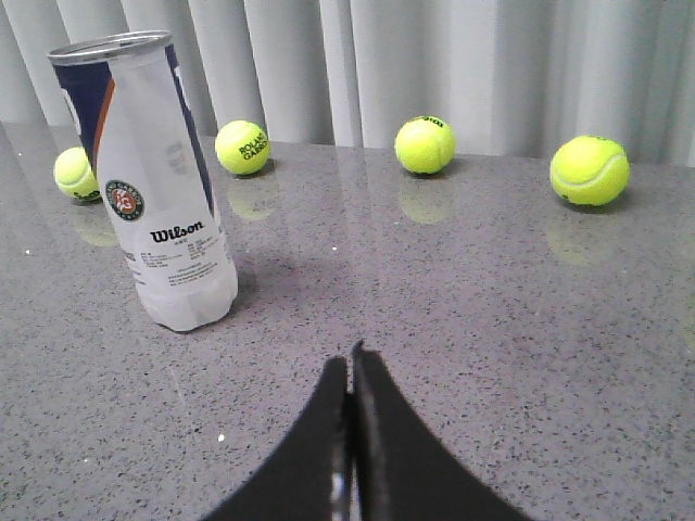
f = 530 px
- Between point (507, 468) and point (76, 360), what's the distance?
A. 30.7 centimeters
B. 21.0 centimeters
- A. 30.7 centimeters
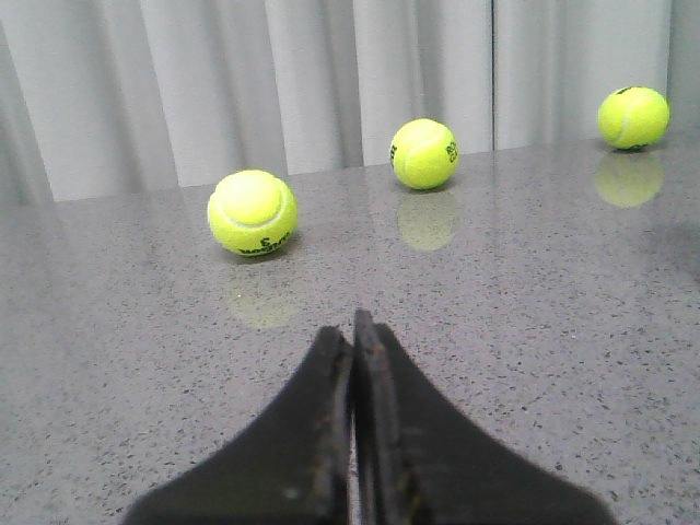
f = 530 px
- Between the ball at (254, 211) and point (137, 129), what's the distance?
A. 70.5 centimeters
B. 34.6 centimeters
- B. 34.6 centimeters
